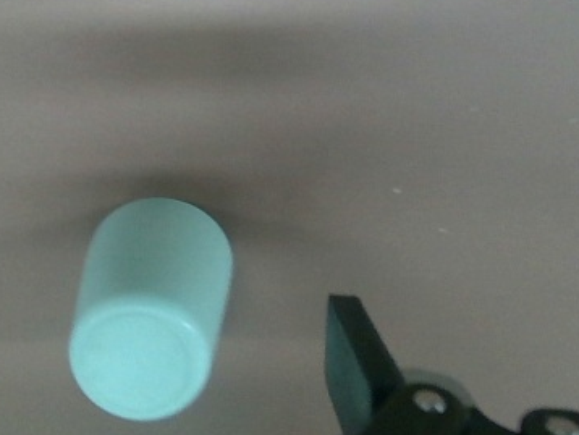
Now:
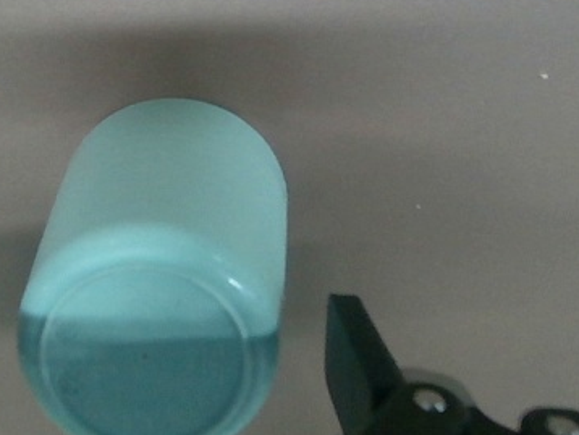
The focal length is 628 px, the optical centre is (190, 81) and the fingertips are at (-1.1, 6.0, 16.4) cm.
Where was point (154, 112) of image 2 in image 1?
[146, 209]
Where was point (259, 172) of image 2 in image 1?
[210, 250]
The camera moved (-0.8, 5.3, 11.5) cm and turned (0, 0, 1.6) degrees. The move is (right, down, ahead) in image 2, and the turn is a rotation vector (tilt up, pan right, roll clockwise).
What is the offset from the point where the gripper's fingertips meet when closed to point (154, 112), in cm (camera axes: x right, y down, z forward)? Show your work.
Match in image 1: (146, 209)
Lens distortion: small
With the camera's turn undone = (146, 209) rotated by (0, 0, -1.6) degrees = (150, 210)
Parallax in y = 210 − 112 = 98 px
Pixels from centre = 210 − 81 = 129 px
Depth = (focal length × move down − pixels from centre × move ahead) / parallax = (628 × 5.3 − 129 × 11.5) / 98 = (3328.4 − 1483.5) / 98 = 1844.9 / 98 = 18.8 cm
Right of the camera = (x − centre x) × depth / focal length = (154 − 190) × 18.8 / 628 = -1.1 cm
Down from the camera = (y − centre y) × depth / focal length = (112 − 81) × 18.8 / 628 = 0.9 cm
Offset = (right, down, depth) − fingertips = (-1.1, 0.9, 18.8) − (-1.1, 6.0, 16.4) = (0.0, -5.1, 2.4) cm
Would closing now pinch that exact spot? no
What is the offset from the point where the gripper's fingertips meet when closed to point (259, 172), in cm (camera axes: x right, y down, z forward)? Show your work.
Match in image 1: (210, 250)
Lens distortion: small
With the camera's turn undone = (210, 250) rotated by (0, 0, -1.6) degrees = (215, 249)
Parallax in y = 249 − 172 = 77 px
Pixels from centre = 249 − 81 = 168 px
Depth = (focal length × move down − pixels from centre × move ahead) / parallax = (628 × 5.3 − 168 × 11.5) / 77 = (3328.4 − 1932) / 77 = 1396.4 / 77 = 18.1 cm
Right of the camera = (x − centre x) × depth / focal length = (259 − 190) × 18.1 / 628 = 2.0 cm
Down from the camera = (y − centre y) × depth / focal length = (172 − 81) × 18.1 / 628 = 2.6 cm
Offset = (right, down, depth) − fingertips = (2.0, 2.6, 18.1) − (-1.1, 6.0, 16.4) = (3.1, -3.4, 1.7) cm
Would closing now pinch that exact spot? no
